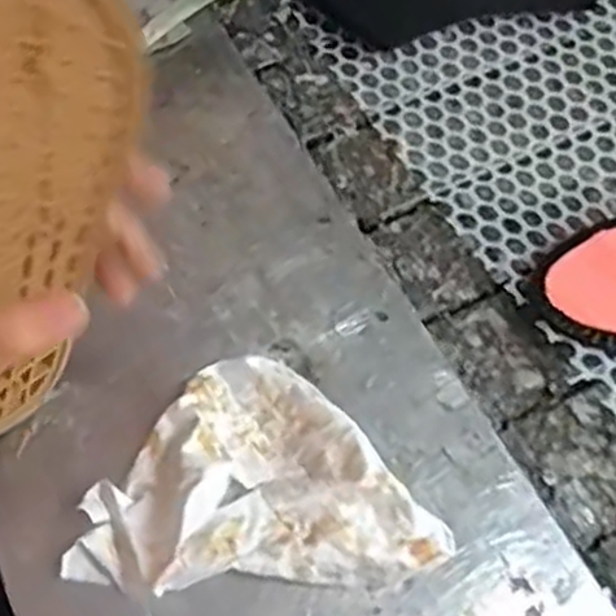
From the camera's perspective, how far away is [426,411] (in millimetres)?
435

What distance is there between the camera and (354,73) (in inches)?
21.77

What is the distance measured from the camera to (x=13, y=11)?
21.5 centimetres

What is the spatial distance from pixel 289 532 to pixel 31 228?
180 millimetres

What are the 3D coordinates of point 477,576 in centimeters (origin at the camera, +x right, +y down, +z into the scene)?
(7.3, 11.8, 40.5)

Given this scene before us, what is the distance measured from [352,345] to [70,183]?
0.190 m

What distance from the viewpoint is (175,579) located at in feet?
1.235

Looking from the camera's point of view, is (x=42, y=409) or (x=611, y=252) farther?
(x=611, y=252)

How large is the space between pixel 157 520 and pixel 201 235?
15.6 centimetres

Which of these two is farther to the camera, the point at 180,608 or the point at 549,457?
the point at 549,457

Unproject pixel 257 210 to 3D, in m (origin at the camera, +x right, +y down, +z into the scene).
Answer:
(-0.029, -0.054, 0.469)

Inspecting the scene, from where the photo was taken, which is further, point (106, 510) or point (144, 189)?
point (106, 510)

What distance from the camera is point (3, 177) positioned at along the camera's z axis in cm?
26.4

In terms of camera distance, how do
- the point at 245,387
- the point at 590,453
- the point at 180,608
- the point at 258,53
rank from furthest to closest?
the point at 258,53, the point at 590,453, the point at 245,387, the point at 180,608

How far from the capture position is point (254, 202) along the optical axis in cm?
47.0

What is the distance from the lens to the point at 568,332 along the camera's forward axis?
475 mm

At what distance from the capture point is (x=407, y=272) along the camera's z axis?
49.9cm

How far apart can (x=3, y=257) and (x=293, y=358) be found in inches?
7.02

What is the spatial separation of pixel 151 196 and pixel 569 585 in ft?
0.829

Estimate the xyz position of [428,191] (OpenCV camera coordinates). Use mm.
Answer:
(70, -70, 521)

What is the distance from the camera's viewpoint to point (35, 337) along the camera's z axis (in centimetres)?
28.5

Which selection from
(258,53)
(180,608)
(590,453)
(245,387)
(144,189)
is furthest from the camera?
(258,53)

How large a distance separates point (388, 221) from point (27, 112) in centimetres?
29.1
